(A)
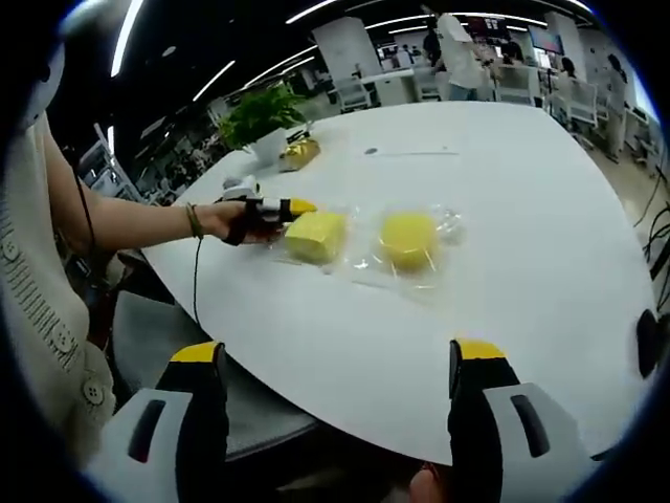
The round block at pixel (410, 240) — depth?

280 mm.

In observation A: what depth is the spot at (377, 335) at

245 mm.

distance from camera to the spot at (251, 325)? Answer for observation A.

324 mm.

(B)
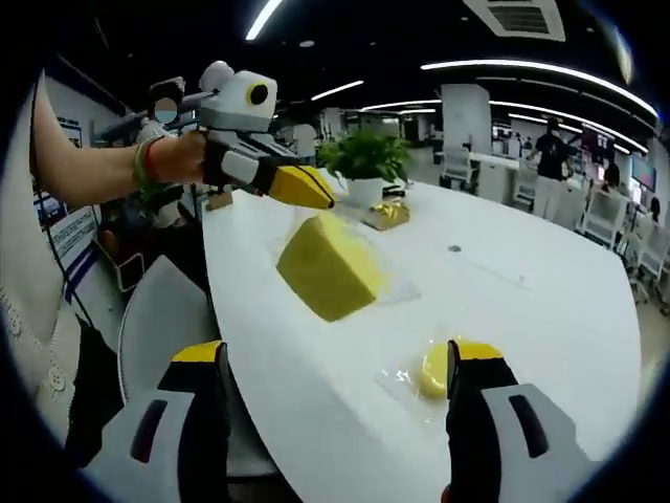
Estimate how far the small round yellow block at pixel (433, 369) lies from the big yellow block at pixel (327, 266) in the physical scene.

210 mm.

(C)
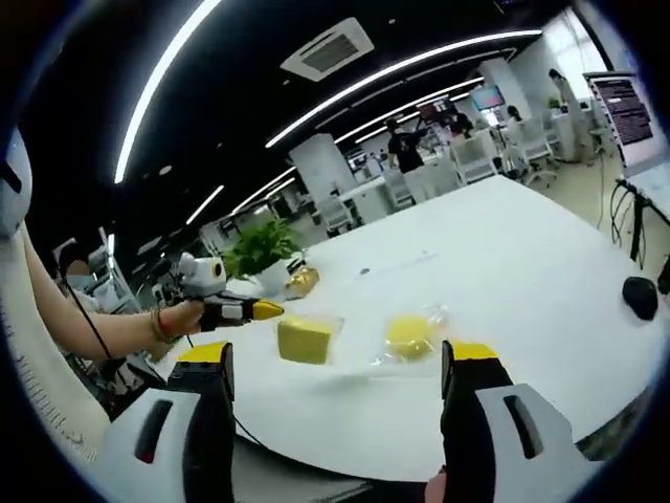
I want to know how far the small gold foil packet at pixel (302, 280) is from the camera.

829 mm.

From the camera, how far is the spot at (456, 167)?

2394 mm.

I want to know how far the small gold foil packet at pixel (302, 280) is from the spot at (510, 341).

712 mm.

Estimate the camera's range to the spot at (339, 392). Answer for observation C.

337 mm.

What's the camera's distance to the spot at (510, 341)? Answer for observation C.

241 mm.

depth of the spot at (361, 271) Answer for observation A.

322 mm.

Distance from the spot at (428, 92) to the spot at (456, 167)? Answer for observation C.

3978 mm.

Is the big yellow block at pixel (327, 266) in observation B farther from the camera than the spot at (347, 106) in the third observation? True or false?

False.

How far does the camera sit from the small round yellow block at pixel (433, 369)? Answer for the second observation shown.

242 mm.

